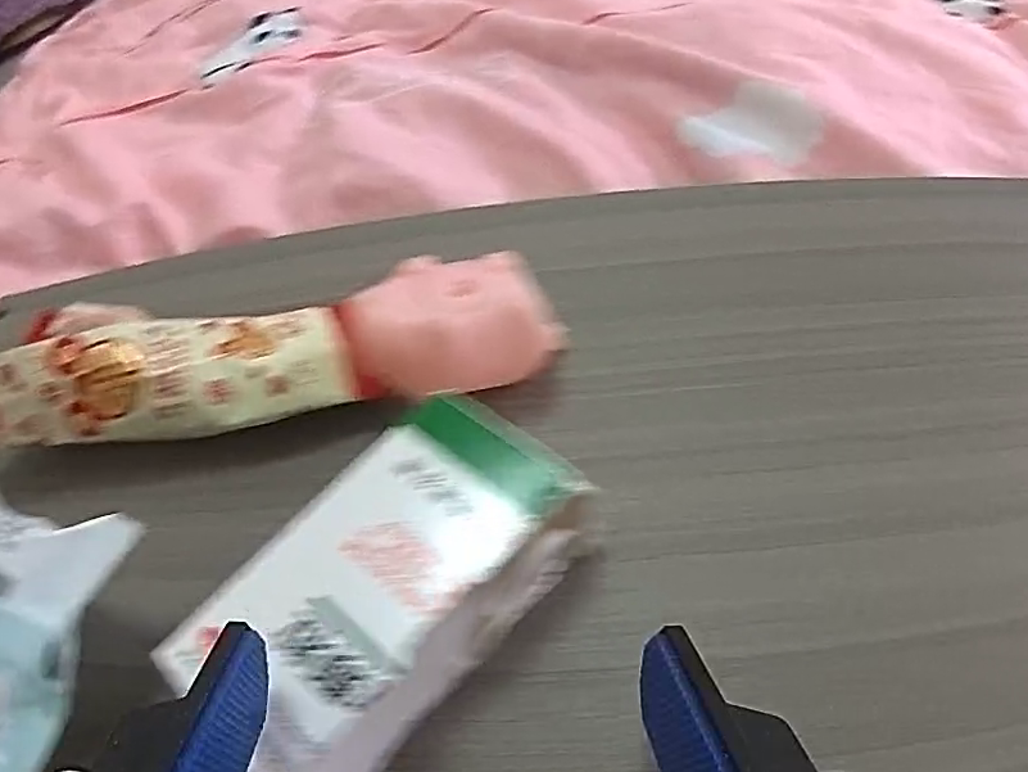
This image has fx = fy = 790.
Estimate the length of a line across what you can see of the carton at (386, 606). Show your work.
Physical size: about 4.5 cm
Edges: (295, 515), (461, 681)
Apparent size = sqrt((461 - 295)^2 + (681 - 515)^2) = 235 px
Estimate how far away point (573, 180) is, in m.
0.372
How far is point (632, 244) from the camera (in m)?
0.220
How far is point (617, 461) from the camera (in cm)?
17.7
